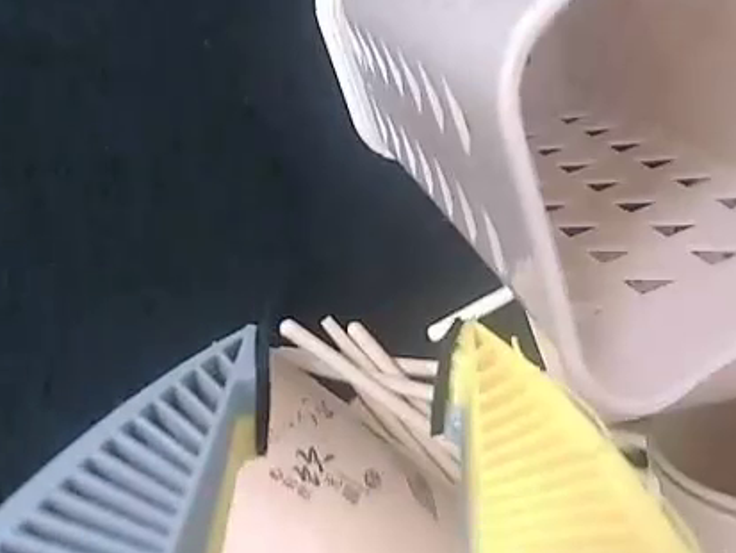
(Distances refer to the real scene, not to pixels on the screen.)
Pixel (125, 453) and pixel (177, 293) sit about 184 millimeters from each other.
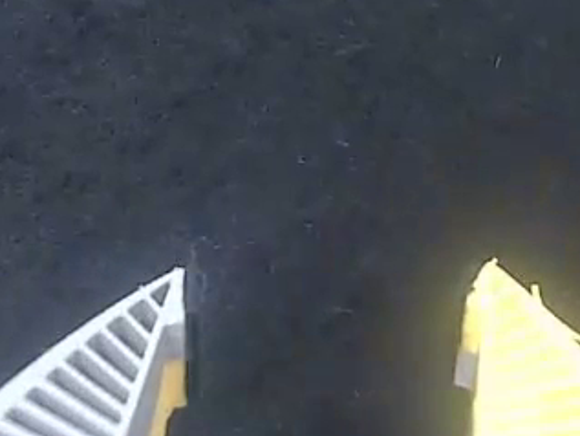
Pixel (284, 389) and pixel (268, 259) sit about 34 millimeters from each other.
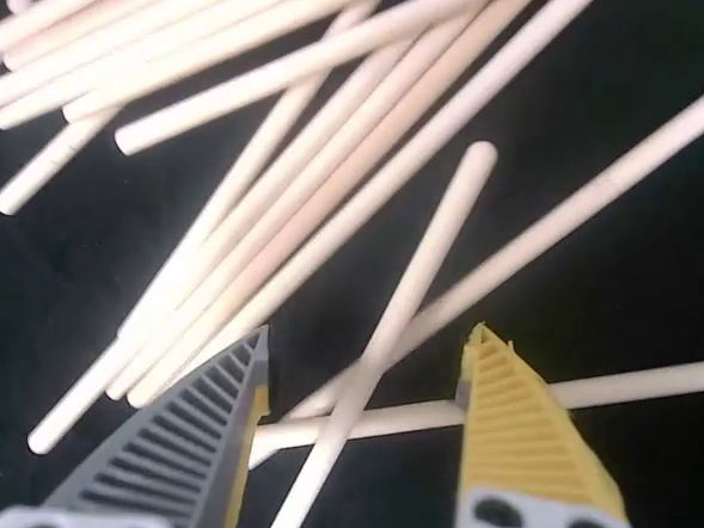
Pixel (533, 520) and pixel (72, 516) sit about 61 millimeters from each other.
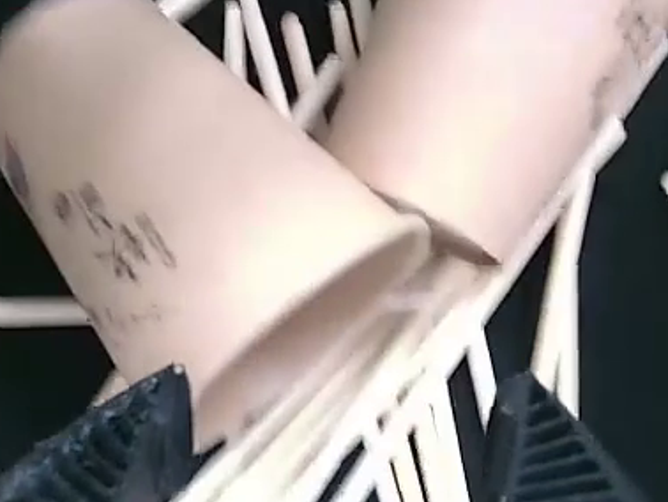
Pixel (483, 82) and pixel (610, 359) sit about 106 millimeters from each other.
